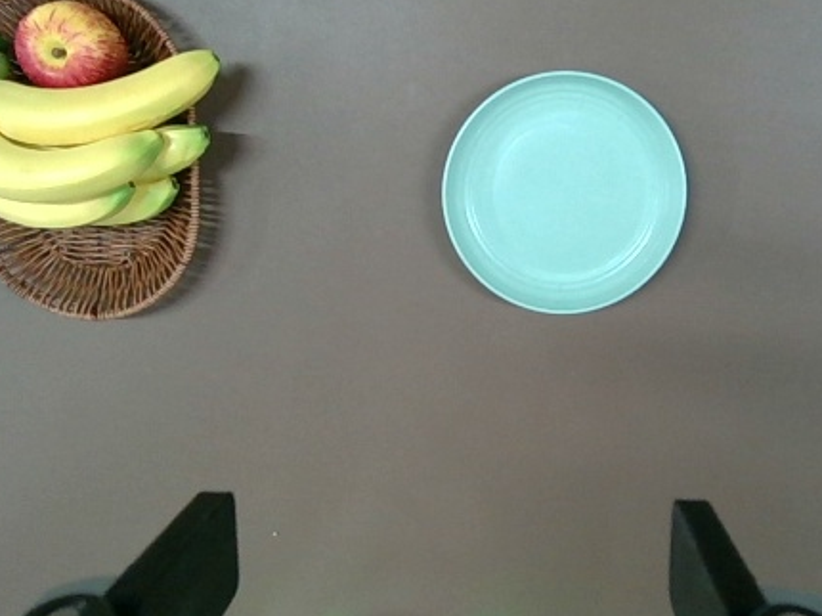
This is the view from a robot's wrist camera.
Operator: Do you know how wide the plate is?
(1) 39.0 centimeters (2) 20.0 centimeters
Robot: 2
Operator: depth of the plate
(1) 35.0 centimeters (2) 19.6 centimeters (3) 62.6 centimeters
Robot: 3
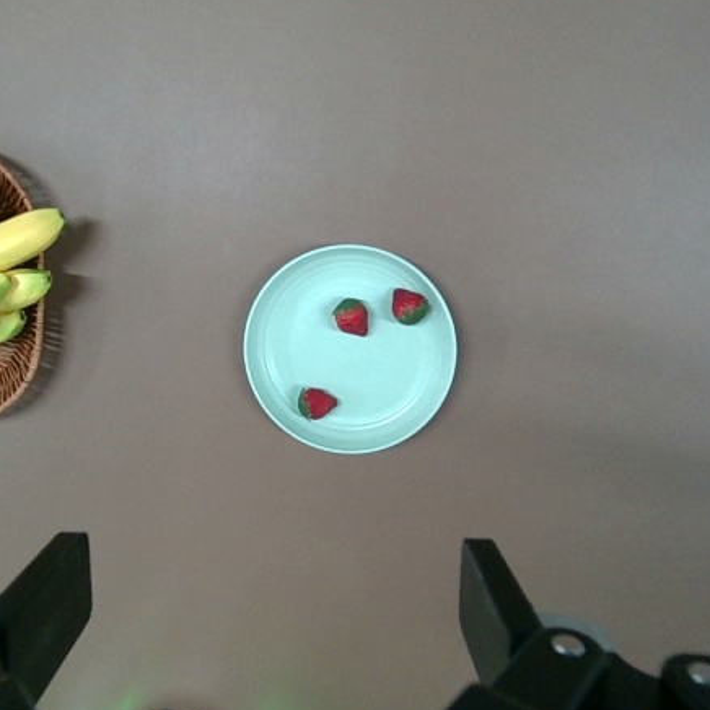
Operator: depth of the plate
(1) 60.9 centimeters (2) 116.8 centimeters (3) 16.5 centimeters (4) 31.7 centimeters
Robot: 1
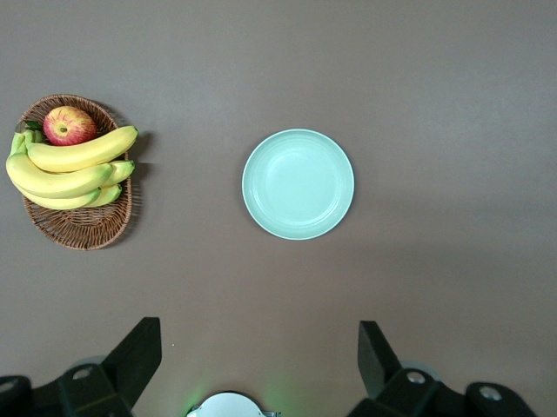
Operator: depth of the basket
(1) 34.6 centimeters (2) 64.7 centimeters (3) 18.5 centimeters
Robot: 2
